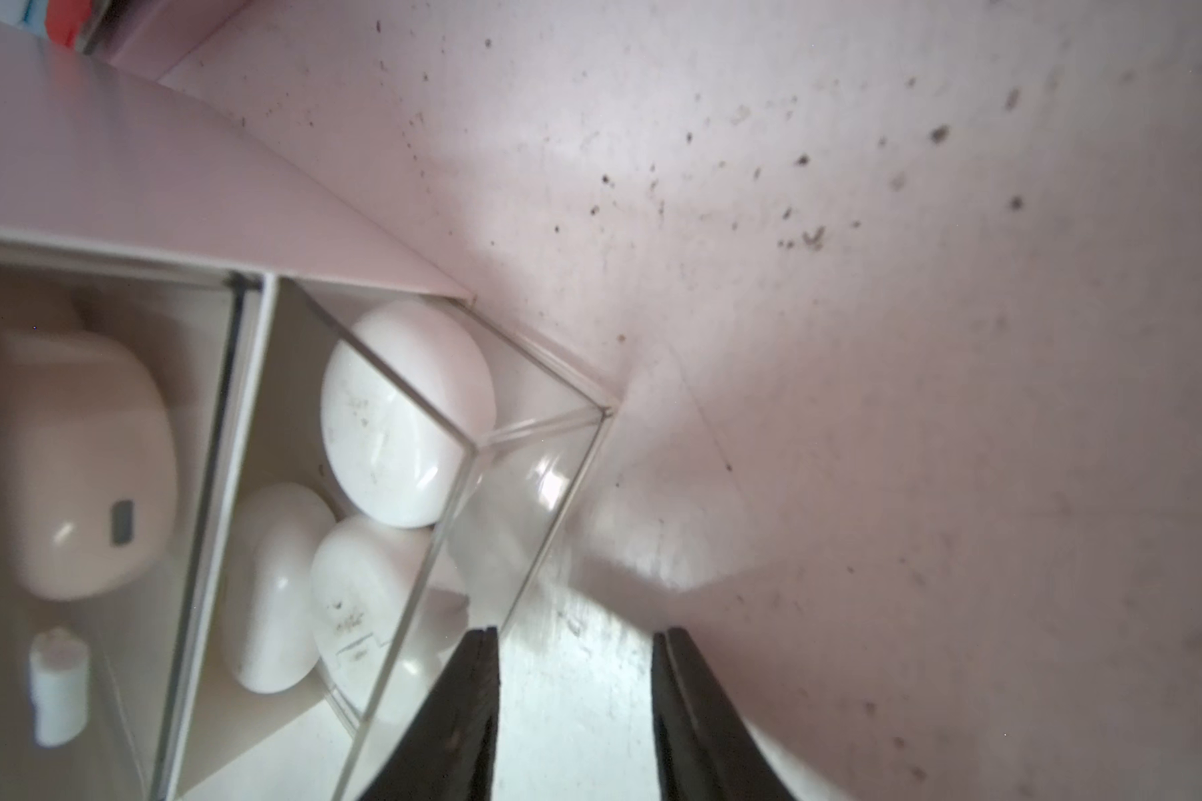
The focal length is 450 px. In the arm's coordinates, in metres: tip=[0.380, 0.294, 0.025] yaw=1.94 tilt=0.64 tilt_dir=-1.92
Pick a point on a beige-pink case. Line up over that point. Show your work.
Beige-pink case: at (89, 470)
Going straight down, the gripper lands at: (616, 622)
Gap right in the picture ≈ -0.067 m
Gap up in the picture ≈ 0.039 m
Picture right, in the arm's axes = (cos(yaw), sin(yaw)) = (cos(1.94), sin(1.94)) = (-0.361, 0.933)
Picture up, in the arm's axes = (-sin(yaw), cos(yaw)) = (-0.933, -0.361)
Move = gap right × picture right + gap up × picture up = -0.067 × (-0.361, 0.933) + 0.039 × (-0.933, -0.361) = (-0.012, -0.077) m
Goal = tip + move = (0.380, 0.294) + (-0.012, -0.077) = (0.368, 0.217) m
Distance to move = √((-0.012)² + (-0.077)²) = 0.078 m
Lined up to begin with (within 0.02 m)? 0.078 ≥ 0.02, so no
